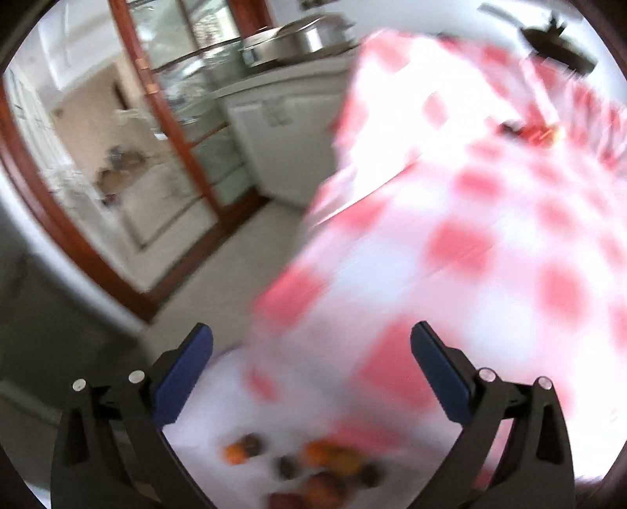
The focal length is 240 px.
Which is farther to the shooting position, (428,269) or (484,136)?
(484,136)

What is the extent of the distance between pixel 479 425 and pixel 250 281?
1156 mm

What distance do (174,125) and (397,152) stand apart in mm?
1224

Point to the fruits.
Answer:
(325, 488)

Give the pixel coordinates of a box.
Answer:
(204, 443)

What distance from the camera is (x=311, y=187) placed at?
108.8cm

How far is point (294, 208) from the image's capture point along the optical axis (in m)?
1.423

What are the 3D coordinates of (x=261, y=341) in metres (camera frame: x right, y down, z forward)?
(-0.038, 0.062, 0.169)

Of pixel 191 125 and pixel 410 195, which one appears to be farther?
pixel 191 125

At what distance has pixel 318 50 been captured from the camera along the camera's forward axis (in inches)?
26.12

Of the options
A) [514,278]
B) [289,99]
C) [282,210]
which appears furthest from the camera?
[282,210]

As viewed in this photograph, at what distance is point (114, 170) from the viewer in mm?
1208

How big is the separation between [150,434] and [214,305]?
1.155 metres

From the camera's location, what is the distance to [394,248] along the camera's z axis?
0.647ft

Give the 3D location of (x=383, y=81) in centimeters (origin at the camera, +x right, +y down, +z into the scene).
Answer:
(8.0, -20.1, 21.3)

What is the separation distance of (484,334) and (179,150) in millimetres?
1385

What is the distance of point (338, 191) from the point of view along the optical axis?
0.778 feet

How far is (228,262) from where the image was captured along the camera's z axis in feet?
4.163

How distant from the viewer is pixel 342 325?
16.5 cm
